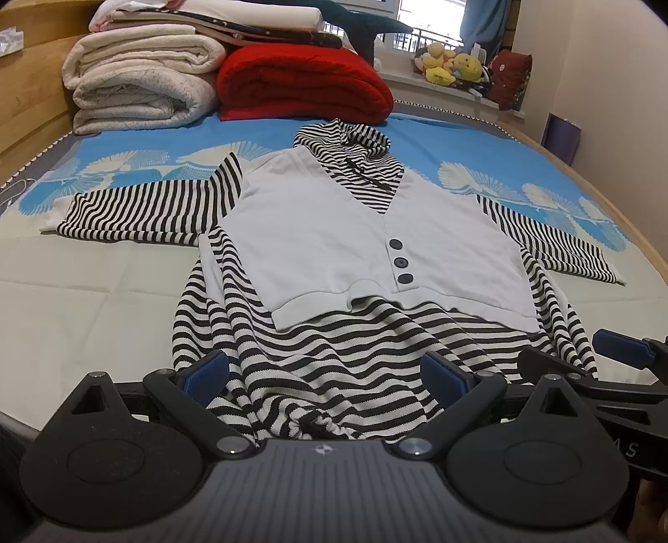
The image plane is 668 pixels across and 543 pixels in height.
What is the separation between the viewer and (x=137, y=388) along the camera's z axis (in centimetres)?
8.2

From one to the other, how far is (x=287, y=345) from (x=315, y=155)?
0.481 m

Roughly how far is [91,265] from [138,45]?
83.3 centimetres

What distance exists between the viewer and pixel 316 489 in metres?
0.047

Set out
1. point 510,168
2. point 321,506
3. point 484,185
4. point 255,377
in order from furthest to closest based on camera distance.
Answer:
point 510,168 → point 484,185 → point 255,377 → point 321,506

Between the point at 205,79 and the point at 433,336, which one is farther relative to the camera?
the point at 205,79

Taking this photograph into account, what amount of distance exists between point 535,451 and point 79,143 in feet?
3.828

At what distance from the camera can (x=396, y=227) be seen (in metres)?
0.482

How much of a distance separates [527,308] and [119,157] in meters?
0.924

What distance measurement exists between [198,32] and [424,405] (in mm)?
1141

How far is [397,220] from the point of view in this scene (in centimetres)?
49.7

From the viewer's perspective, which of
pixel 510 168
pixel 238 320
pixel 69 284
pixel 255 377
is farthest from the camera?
pixel 510 168

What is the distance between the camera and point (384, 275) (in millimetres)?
393

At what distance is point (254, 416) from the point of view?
20.7cm

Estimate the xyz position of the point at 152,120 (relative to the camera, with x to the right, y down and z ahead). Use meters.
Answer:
(-0.555, -0.506, 0.783)

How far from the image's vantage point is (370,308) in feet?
1.115

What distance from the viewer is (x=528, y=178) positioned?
2.711 ft

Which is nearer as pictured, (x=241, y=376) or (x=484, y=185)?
(x=241, y=376)

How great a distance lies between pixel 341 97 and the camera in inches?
34.03

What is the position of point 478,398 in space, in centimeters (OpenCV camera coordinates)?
(4.4, 3.4, 7.7)

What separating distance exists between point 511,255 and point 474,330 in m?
0.217

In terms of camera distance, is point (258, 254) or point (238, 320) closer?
point (238, 320)

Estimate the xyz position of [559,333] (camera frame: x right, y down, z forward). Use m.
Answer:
(0.294, 0.069, 0.304)
